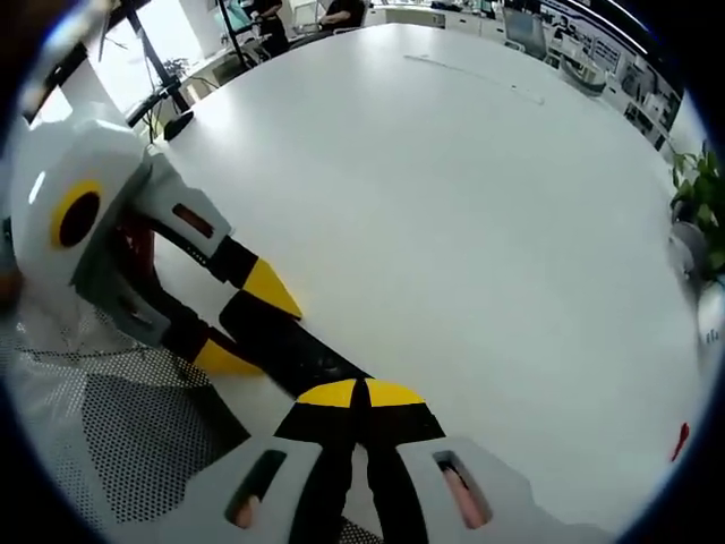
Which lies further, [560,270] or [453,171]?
[453,171]

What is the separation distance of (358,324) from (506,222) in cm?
14.3

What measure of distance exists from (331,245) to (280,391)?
0.367ft

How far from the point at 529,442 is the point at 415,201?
0.21m

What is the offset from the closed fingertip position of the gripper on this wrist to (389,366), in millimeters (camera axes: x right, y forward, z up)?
(6, 11, -3)

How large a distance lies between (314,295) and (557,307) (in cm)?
18.4

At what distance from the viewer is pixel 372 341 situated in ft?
0.48

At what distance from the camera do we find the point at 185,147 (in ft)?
1.03

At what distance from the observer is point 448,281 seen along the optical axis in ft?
0.51

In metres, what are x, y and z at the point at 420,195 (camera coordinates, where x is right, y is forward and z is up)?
(0.050, 0.187, 0.064)

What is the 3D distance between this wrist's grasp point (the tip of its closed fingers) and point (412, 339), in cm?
3.0

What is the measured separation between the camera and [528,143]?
0.20 metres

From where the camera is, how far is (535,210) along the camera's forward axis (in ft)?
0.55

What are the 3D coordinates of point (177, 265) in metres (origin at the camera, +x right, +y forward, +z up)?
(-0.189, 0.193, 0.007)

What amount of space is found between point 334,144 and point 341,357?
0.21 m

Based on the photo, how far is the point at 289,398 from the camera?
0.14 m

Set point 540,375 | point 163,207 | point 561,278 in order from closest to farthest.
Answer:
point 163,207 → point 540,375 → point 561,278

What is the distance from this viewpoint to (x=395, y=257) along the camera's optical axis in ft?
0.55

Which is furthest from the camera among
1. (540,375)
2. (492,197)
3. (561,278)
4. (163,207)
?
(492,197)

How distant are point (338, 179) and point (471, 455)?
0.21 metres

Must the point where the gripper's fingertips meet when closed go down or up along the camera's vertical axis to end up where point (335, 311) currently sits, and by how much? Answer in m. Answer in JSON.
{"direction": "up", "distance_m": 0.029}

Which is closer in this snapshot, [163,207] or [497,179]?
[163,207]

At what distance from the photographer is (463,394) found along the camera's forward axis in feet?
0.41

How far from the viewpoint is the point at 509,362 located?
0.416ft

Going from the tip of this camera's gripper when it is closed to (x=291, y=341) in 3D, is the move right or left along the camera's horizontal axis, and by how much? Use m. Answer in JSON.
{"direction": "left", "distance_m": 0.055}

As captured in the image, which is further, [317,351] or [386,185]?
[386,185]

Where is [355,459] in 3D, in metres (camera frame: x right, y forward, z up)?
(-0.003, 0.115, -0.117)
